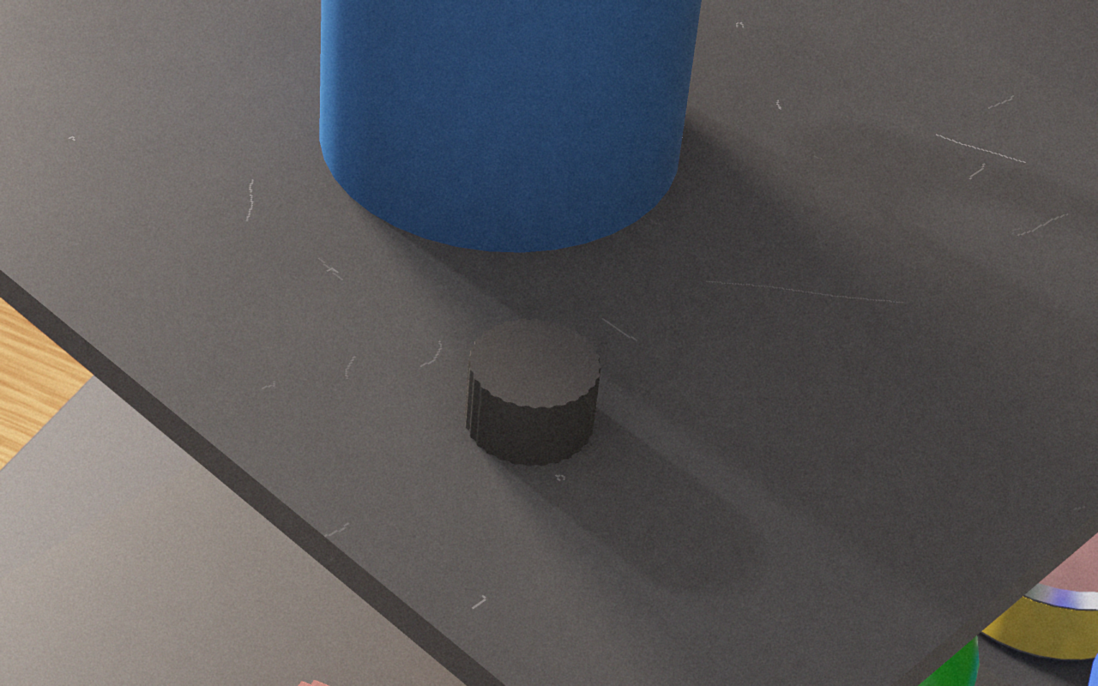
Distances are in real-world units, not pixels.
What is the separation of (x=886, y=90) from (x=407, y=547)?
0.537 feet

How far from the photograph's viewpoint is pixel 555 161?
1.390 feet

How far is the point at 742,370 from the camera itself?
41.7 centimetres

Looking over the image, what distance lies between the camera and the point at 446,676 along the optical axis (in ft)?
1.88

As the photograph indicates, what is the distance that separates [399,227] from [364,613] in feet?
0.57

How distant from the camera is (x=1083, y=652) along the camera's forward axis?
2.673ft

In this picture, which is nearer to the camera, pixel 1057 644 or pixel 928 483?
pixel 928 483

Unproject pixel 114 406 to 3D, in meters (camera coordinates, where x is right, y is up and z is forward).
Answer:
(-0.163, -0.024, 0.881)

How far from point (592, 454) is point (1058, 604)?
0.44 meters

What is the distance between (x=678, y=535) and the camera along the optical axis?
386mm

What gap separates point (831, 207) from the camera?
454mm

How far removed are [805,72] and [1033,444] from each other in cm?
11.2

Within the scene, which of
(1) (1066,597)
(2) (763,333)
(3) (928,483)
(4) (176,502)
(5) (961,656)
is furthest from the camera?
(1) (1066,597)

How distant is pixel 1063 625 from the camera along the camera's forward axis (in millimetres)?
806

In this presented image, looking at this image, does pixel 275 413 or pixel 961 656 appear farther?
pixel 961 656

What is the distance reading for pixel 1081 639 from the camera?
810 mm

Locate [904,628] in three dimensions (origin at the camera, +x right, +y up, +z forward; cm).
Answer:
(5.7, -4.6, 37.4)
